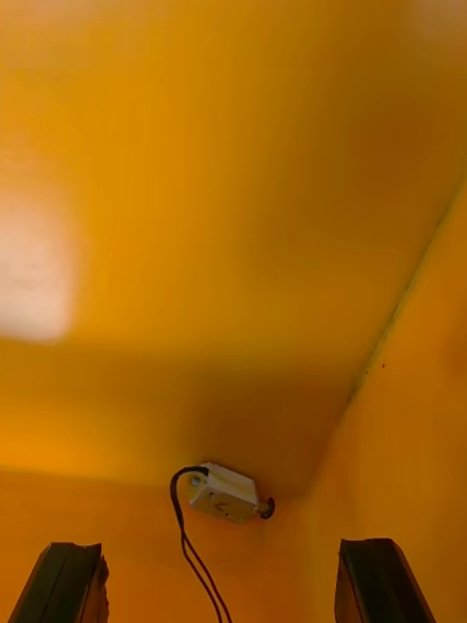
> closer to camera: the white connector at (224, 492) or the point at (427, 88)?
point at (427, 88)
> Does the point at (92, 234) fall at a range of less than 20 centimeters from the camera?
Yes.
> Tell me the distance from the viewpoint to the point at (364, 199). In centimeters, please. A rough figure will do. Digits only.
12
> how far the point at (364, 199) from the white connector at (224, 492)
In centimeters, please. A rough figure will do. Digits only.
9
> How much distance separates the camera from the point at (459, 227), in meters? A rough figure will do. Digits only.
0.12
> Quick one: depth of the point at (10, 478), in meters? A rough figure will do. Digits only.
0.16
